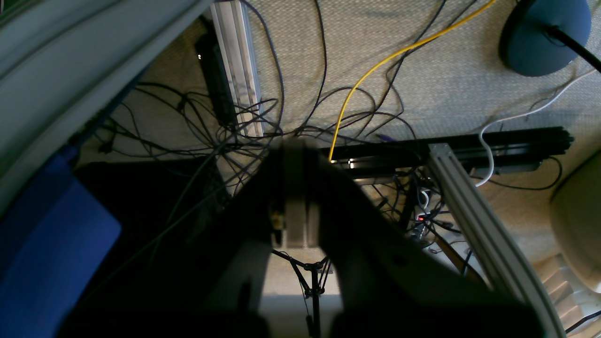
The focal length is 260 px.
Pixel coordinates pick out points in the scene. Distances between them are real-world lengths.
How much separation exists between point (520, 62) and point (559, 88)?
192 millimetres

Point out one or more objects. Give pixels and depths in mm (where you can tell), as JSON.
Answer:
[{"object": "aluminium rail", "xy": [474, 226], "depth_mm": 597}, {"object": "yellow cable", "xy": [374, 68]}]

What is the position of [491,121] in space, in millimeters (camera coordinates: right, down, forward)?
(547, -138, 736)

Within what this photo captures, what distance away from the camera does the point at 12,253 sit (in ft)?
0.313

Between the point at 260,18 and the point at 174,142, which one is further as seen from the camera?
the point at 174,142

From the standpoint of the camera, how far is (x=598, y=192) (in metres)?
0.765

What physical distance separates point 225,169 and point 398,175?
574 millimetres

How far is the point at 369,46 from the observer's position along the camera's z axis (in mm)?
592

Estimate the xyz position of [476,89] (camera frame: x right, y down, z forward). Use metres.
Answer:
(0.457, -0.208, 0.668)

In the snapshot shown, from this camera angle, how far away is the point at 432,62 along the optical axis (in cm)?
62.0

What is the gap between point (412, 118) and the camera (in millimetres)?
727

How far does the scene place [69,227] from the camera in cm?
11.6

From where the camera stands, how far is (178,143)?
0.785m

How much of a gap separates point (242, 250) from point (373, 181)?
0.799 meters

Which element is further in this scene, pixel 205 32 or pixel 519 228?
pixel 519 228

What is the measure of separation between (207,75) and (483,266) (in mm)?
768

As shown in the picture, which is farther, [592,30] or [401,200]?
[401,200]

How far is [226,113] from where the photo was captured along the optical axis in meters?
0.669
